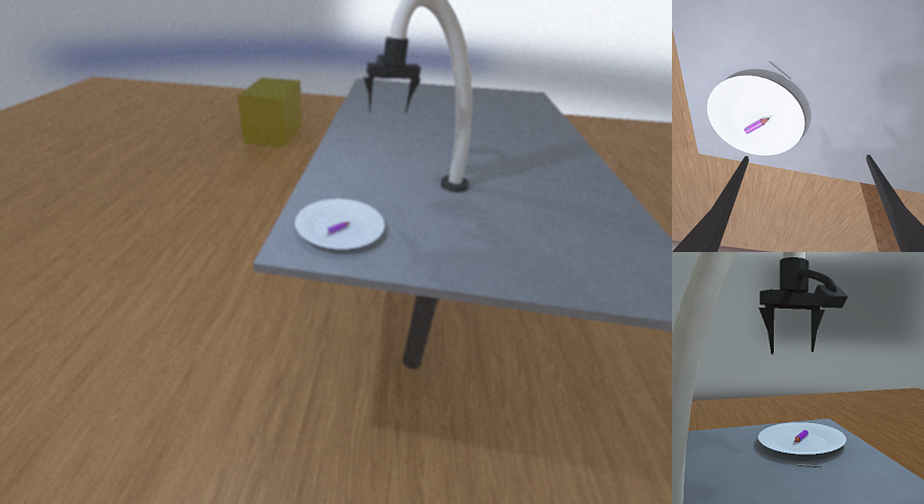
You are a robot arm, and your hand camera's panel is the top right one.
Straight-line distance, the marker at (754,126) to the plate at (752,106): 5.1 cm.
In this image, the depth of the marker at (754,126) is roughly 42.9 cm.
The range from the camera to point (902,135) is 44.5 cm.
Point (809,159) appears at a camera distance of 52.4 cm.
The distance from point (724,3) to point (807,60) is 17.4 cm.
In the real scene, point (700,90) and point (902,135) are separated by 53.5 cm, point to point.
